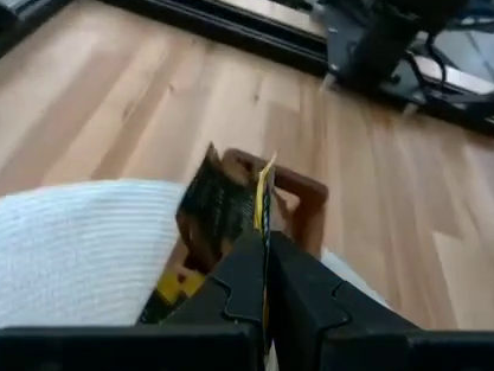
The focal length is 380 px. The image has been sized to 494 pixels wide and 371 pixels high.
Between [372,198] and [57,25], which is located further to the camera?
[57,25]

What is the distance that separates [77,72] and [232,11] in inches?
9.12

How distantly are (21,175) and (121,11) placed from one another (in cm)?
27.4

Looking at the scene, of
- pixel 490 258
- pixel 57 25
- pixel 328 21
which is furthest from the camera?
pixel 328 21

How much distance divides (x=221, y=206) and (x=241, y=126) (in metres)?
0.19

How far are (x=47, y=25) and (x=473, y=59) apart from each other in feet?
10.93

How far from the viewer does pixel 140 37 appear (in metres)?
0.42

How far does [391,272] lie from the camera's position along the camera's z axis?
0.973 ft

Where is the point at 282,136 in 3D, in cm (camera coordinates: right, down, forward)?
(3.4, -4.7, 37.2)

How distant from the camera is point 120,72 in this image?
36.4 cm

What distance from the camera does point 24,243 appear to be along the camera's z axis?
0.727ft

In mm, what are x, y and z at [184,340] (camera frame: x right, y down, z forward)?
(-6, 14, 34)

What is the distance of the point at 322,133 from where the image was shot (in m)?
0.40

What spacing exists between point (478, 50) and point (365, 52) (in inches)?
131.12

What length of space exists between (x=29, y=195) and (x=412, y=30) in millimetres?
415

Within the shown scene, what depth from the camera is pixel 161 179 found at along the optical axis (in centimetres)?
29.1

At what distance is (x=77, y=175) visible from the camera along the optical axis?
26.9 centimetres

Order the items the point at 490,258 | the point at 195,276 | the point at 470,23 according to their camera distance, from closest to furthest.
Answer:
the point at 195,276 < the point at 490,258 < the point at 470,23

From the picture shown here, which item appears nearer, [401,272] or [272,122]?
[401,272]

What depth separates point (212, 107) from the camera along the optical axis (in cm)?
37.1

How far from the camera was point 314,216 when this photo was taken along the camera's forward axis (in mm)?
242

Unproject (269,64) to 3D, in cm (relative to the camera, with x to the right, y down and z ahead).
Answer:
(2.7, -14.5, 46.2)

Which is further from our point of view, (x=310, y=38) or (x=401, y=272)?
(x=310, y=38)
